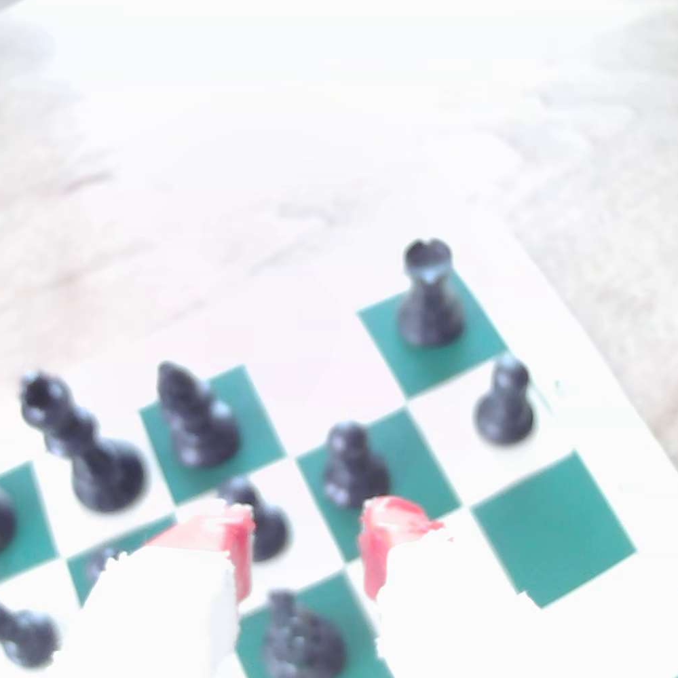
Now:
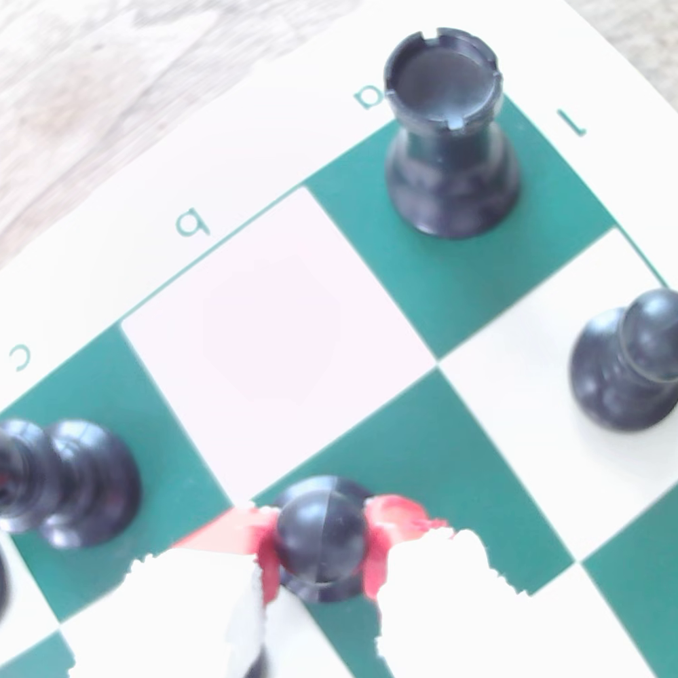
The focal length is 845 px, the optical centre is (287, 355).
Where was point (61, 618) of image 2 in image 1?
[177, 504]
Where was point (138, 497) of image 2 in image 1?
[237, 446]
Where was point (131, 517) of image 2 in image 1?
[231, 455]
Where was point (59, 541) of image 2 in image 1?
[188, 456]
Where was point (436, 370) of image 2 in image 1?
[404, 406]
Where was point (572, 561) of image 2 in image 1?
[462, 506]
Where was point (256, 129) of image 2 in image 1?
[334, 282]
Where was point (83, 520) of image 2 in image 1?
[208, 447]
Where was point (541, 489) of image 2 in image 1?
[449, 468]
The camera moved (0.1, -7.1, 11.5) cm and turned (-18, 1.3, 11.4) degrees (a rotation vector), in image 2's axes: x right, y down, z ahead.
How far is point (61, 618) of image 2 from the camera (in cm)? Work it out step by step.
In image 1: (177, 504)
Lens distortion: too large to triangulate
Depth by eye ≈ 13.1 cm
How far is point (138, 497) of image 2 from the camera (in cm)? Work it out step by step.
In image 1: (237, 446)
Lens distortion: small
Without the rotation = (237, 446) rotated by (18, -1.3, -11.4) degrees = (209, 190)
Disparity in y = 190 - 497 = -307 px
Pixels from centre = 190 - 355 = -165 px
Depth = (focal length × move down - pixels from centre × move ahead) / disparity = (845 × (-7.1) - (-165) × 11.5) / (-307) = (-5999.5 - (-1897.5)) / (-307) = -4102 / (-307) = 13.4 cm
